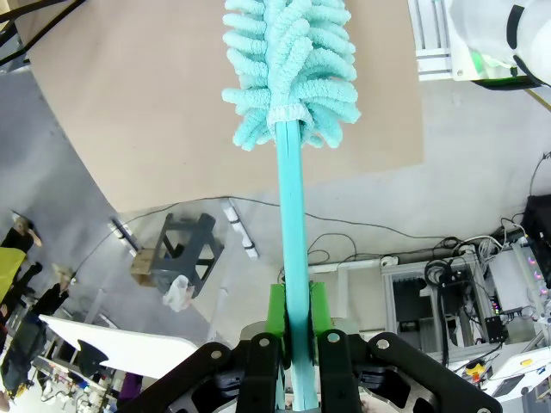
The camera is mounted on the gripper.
What's the camera depth reading for the teal fluffy duster @ (293, 61)?
a. 3.4 centimeters
b. 11.1 centimeters
c. 5.0 centimeters
d. 7.5 centimeters
Answer: b. 11.1 centimeters
Depth reading at point (211, 202)?
a. 113.9 centimeters
b. 178.3 centimeters
Answer: b. 178.3 centimeters
Is distance camera to point (275, 397) smaller than 5 centimeters?
a. Yes
b. No
Answer: b. No
Quick one: depth of point (509, 164)?
a. 69.5 centimeters
b. 126.6 centimeters
Answer: b. 126.6 centimeters
Measure how far the teal fluffy duster @ (293, 61) and point (211, 202) are from each other.
a. 268.9 centimeters
b. 171.9 centimeters
Answer: b. 171.9 centimeters
For point (74, 120) and point (537, 146), whose distance to the camera is larger?
a. point (74, 120)
b. point (537, 146)
Answer: b. point (537, 146)
What distance is point (167, 137) from the camera at?
a. 46.9 centimeters
b. 99.1 centimeters
Answer: a. 46.9 centimeters
